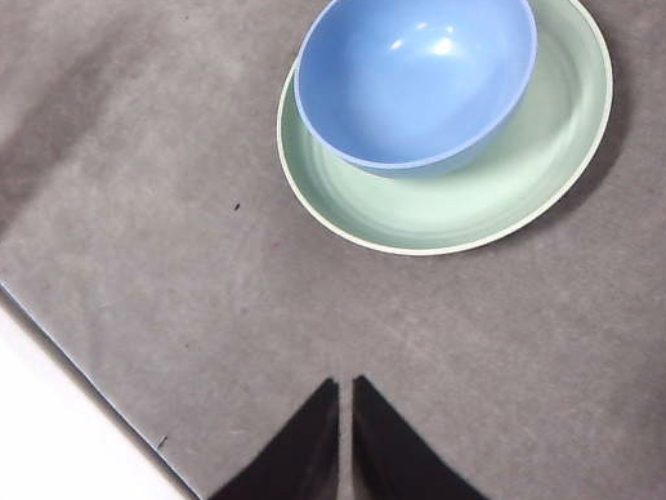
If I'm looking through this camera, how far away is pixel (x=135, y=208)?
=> 428 mm
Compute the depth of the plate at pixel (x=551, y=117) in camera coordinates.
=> 344 mm
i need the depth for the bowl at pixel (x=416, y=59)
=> 378 mm
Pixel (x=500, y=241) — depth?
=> 334 mm
